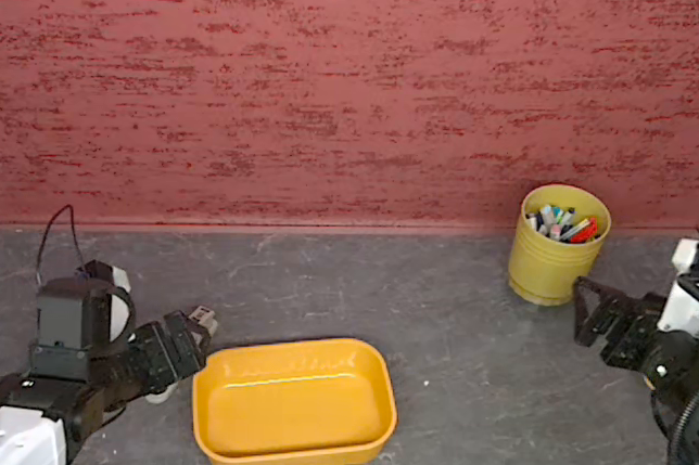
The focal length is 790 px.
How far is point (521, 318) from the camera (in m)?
1.139
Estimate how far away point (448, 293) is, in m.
1.162
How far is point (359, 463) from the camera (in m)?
0.966
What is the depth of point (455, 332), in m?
1.115
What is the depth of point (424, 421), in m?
1.025
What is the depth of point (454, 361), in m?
1.085
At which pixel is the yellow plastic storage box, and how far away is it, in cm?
(284, 404), 103.4 cm
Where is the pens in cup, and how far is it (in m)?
(563, 223), 1.100 m
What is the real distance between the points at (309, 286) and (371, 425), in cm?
25.2
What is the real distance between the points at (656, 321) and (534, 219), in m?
0.368
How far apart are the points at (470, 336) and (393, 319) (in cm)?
11.1
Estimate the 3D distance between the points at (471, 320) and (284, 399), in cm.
29.8
